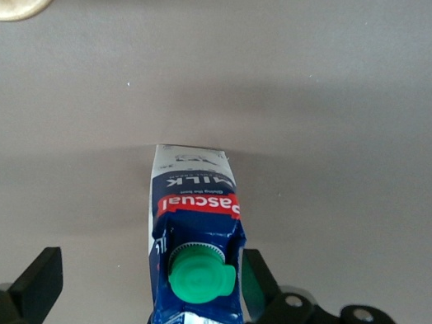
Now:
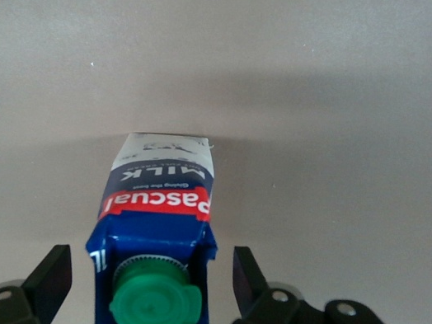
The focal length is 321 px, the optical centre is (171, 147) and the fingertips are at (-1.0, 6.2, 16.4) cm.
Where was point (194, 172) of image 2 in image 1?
[224, 182]
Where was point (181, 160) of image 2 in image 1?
[211, 171]
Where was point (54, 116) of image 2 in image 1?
[92, 127]
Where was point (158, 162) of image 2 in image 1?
[193, 172]
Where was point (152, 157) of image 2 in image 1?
[187, 167]
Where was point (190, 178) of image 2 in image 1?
[223, 186]
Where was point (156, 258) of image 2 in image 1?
[202, 244]
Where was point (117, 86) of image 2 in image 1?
[148, 103]
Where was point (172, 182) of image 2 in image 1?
[210, 189]
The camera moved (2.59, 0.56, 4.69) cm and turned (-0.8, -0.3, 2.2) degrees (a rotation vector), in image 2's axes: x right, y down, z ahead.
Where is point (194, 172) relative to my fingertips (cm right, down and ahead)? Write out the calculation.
In image 1: (224, 182)
Lens distortion: small
With the camera's turn undone = (224, 182) rotated by (0.8, 0.3, -2.2) degrees = (227, 175)
Disparity in x = 227 − 194 = 33 px
Pixels from centre = 227 − 171 = 56 px
Depth = (focal length × move right − pixels from centre × move ahead) / disparity = (321 × 2.59 − 56 × 4.69) / 33 = (831.39 − 262.64) / 33 = 568.75 / 33 = 17.2 cm
Right of the camera = (x − centre x) × depth / focal length = (194 − 171) × 17.2 / 321 = 1.2 cm
Down from the camera = (y − centre y) × depth / focal length = (172 − 147) × 17.2 / 321 = 1.3 cm
Offset = (right, down, depth) − fingertips = (1.2, 1.3, 17.2) − (-1.0, 6.2, 16.4) = (2.2, -4.9, 0.8) cm
Between the fingers? no
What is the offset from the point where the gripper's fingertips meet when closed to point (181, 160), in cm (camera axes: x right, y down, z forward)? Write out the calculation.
In image 1: (211, 171)
Lens distortion: small
With the camera's turn undone = (211, 171) rotated by (0.8, 0.3, -2.2) degrees = (213, 165)
Disparity in x = 213 − 181 = 32 px
Pixels from centre = 213 − 171 = 42 px
Depth = (focal length × move right − pixels from centre × move ahead) / disparity = (321 × 2.59 − 42 × 4.69) / 32 = (831.39 − 196.98) / 32 = 634.41 / 32 = 19.8 cm
Right of the camera = (x − centre x) × depth / focal length = (181 − 171) × 19.8 / 321 = 0.6 cm
Down from the camera = (y − centre y) × depth / focal length = (160 − 147) × 19.8 / 321 = 0.8 cm
Offset = (right, down, depth) − fingertips = (0.6, 0.8, 19.8) − (-1.0, 6.2, 16.4) = (1.6, -5.4, 3.4) cm
Between the fingers? no
